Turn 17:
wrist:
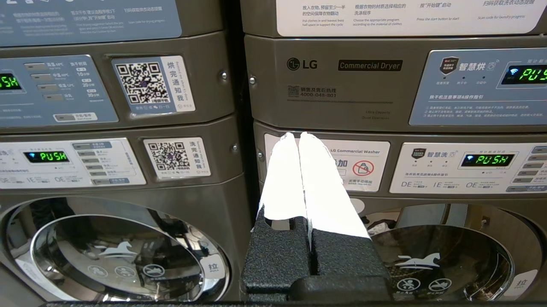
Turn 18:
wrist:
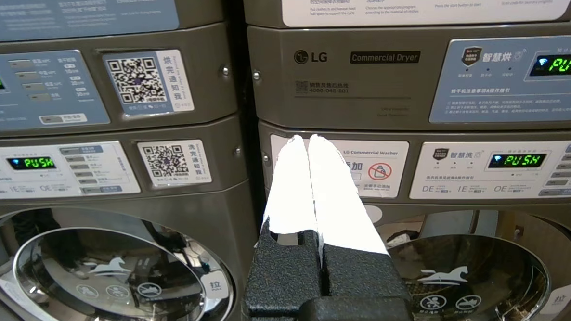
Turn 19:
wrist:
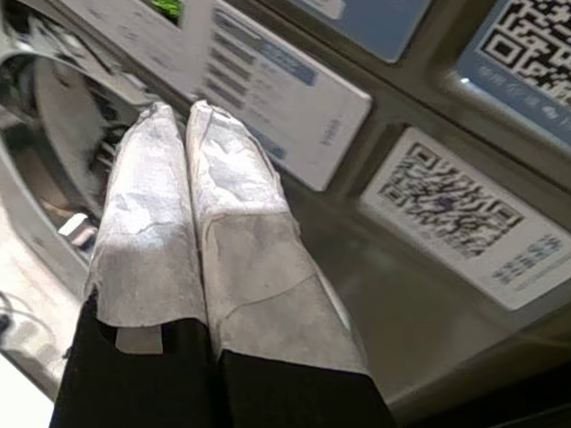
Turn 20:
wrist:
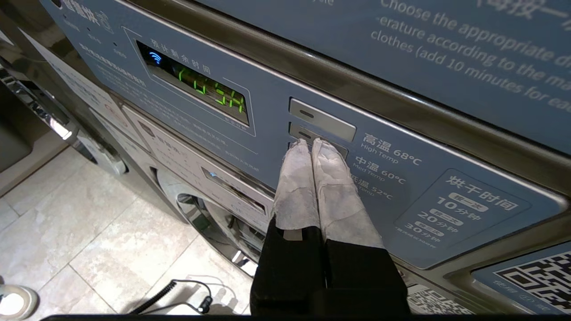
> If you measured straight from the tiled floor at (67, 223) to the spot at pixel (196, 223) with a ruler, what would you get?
101.9 centimetres
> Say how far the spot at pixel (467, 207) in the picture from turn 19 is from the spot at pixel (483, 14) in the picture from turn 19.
12.5 centimetres
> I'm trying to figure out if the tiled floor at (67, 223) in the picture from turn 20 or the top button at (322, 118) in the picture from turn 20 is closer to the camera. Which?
the top button
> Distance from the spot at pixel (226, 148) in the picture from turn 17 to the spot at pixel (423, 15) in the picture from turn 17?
34.9 centimetres
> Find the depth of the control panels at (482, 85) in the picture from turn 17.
36.0 centimetres
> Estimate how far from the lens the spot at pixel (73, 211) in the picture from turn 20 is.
134.5 centimetres
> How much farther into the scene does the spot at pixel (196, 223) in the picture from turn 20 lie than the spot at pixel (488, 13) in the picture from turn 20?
63.7 centimetres
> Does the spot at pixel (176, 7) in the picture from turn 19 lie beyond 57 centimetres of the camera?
no
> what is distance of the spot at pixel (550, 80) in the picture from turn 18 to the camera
37.2 centimetres
